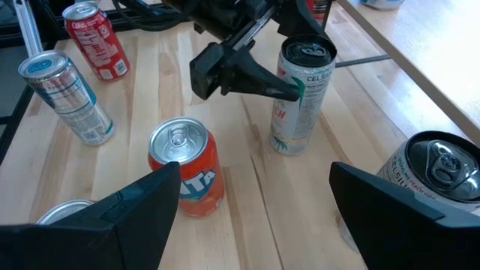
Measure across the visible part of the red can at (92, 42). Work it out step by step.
Actual size ≈ 6.3 cm
Edges: (80, 50), (112, 30)
Size in pixels = √((112 − 80)² + (50 − 30)²) = 38 px
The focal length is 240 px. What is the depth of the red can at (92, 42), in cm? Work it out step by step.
Distance = focal length × actual size / size in pixels = 240 × 6.3 / 38 = 39.8 cm
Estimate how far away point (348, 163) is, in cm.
33.6
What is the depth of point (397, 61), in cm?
25.4
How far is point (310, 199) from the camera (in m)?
0.308
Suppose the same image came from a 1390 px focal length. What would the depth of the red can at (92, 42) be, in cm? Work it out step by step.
Distance = focal length × actual size / size in pixels = 1390 × 6.3 / 38 = 230.4 cm
